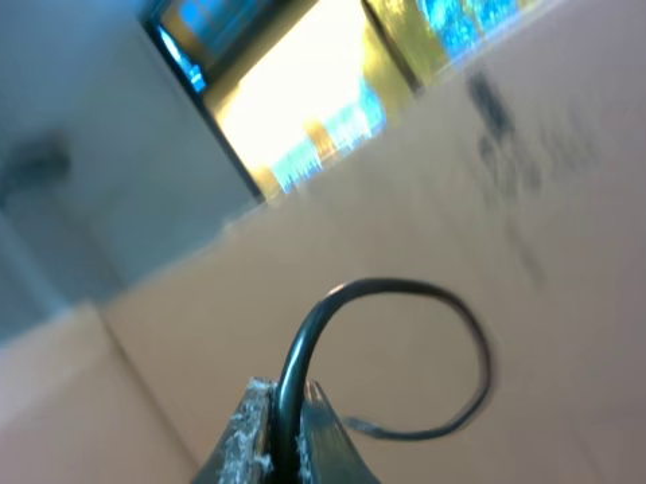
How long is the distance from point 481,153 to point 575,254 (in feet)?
0.46

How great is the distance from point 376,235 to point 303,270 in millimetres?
132

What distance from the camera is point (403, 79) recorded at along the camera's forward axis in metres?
2.48

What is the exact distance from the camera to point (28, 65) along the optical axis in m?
2.83

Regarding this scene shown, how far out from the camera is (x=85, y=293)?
333.3cm

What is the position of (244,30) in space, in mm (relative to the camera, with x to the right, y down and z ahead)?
(-507, -1361, 2765)

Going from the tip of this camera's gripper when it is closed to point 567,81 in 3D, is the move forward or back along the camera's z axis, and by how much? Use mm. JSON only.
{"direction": "forward", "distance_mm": 321}

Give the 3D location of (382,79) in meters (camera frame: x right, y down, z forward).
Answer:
(0.340, -0.931, 2.526)

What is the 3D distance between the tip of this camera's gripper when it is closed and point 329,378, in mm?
627

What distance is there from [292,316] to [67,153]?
3397mm

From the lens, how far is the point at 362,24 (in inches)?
97.46

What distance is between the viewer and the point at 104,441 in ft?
3.11

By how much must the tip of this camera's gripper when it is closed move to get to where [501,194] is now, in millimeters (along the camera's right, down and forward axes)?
(195, -85, 382)

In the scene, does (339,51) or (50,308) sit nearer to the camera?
(339,51)

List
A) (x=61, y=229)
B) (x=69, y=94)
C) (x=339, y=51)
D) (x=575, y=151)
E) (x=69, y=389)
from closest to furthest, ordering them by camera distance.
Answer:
(x=575, y=151), (x=69, y=389), (x=339, y=51), (x=69, y=94), (x=61, y=229)

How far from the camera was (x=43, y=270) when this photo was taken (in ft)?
10.49

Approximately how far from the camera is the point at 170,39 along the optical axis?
2.98 meters

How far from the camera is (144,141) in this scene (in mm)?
3102

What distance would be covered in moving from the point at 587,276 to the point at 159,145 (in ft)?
10.08

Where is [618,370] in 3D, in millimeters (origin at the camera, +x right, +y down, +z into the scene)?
(315, 137, 485)

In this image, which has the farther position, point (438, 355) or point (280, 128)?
point (280, 128)

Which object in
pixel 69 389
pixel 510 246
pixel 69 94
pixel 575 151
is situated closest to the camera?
pixel 575 151

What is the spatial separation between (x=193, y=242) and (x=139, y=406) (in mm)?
2263

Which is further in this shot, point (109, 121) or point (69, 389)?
point (109, 121)

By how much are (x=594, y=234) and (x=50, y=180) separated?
3.96 m

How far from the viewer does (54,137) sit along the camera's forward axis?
3.21 m

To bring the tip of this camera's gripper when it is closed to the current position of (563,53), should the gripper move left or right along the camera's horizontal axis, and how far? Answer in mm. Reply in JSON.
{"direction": "right", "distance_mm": 225}
